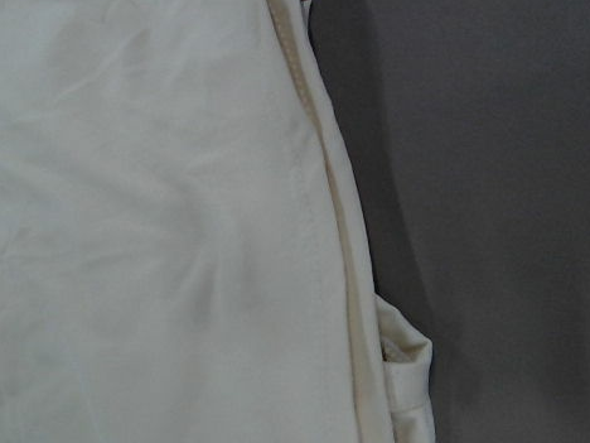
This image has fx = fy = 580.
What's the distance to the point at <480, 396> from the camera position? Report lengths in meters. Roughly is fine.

about 0.21 meters

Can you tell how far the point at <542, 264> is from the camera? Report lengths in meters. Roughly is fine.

about 0.20 meters

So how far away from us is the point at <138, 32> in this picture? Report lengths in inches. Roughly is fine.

about 11 inches

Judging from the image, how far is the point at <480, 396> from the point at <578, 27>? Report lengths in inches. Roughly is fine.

about 5 inches

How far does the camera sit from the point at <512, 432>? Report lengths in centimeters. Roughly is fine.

about 20 centimeters

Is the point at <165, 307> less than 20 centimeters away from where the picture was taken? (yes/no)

no

